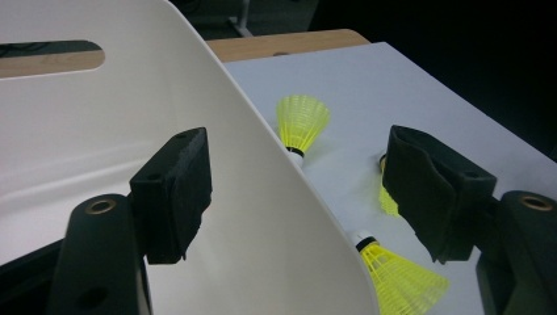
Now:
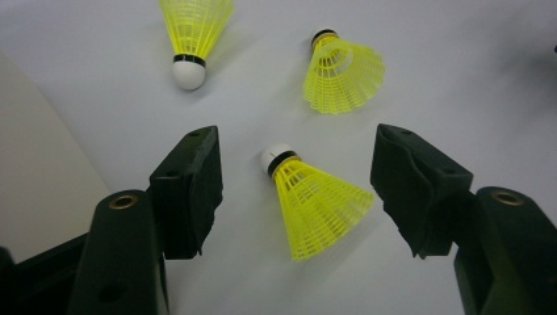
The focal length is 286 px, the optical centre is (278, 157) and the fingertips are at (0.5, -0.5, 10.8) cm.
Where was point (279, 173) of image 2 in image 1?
[363, 255]
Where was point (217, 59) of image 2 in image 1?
[308, 156]
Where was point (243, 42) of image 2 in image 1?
[327, 147]
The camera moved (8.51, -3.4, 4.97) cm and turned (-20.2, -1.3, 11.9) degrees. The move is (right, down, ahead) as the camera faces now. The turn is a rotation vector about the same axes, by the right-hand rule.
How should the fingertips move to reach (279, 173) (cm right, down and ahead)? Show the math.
Same point in image 1: (363, 255)
Lens distortion: small
With the camera's turn undone = (363, 255) rotated by (20.2, 1.3, -11.9) degrees = (374, 132)
Shift in x = 374 - 279 = 95 px
Pixels from centre = 374 - 278 = 96 px
Depth = (focal length * move right - pixels from centre * move ahead) / shift = (286 * 8.51 - 96 * 4.97) / 95 = (2433.86 - 477.12) / 95 = 1956.74 / 95 = 20.6 cm
Right of the camera = (x - centre x) * depth / focal length = (279 - 278) * 20.6 / 286 = 0.1 cm
Down from the camera = (y - centre y) * depth / focal length = (173 - 157) * 20.6 / 286 = 1.2 cm
Offset = (right, down, depth) - fingertips = (0.1, 1.2, 20.6) - (0.5, -0.5, 10.8) = (-0.4, 1.7, 9.8) cm
Would the fingertips close on that exact spot? no
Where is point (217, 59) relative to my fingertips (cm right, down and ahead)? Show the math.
Same point in image 1: (308, 156)
Lens distortion: small
With the camera's turn undone = (308, 156) rotated by (20.2, 1.3, -11.9) degrees = (305, 44)
Shift in x = 305 - 217 = 88 px
Pixels from centre = 305 - 278 = 27 px
Depth = (focal length * move right - pixels from centre * move ahead) / shift = (286 * 8.51 - 27 * 4.97) / 88 = (2433.86 - 134.19) / 88 = 2299.67 / 88 = 26.1 cm
Right of the camera = (x - centre x) * depth / focal length = (217 - 278) * 26.1 / 286 = -5.6 cm
Down from the camera = (y - centre y) * depth / focal length = (59 - 157) * 26.1 / 286 = -8.9 cm
Offset = (right, down, depth) - fingertips = (-5.6, -8.9, 26.1) - (0.5, -0.5, 10.8) = (-6.1, -8.4, 15.3) cm
Would the fingertips close on that exact spot? no
